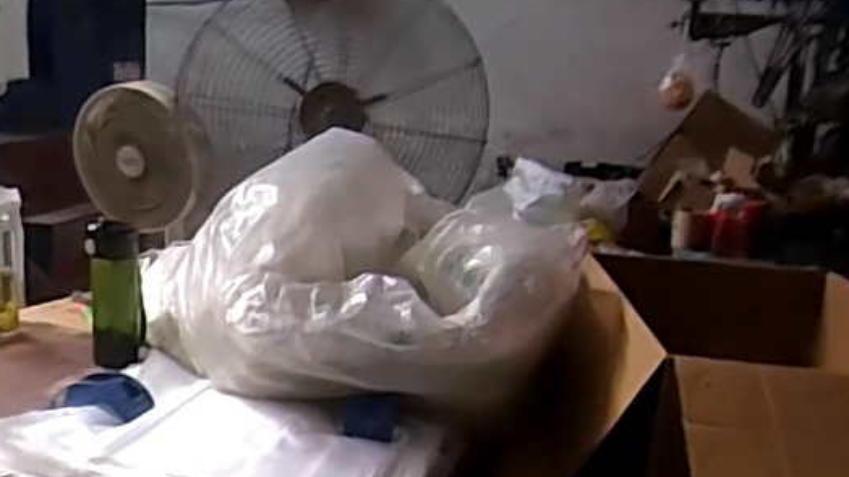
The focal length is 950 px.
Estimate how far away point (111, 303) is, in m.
1.39
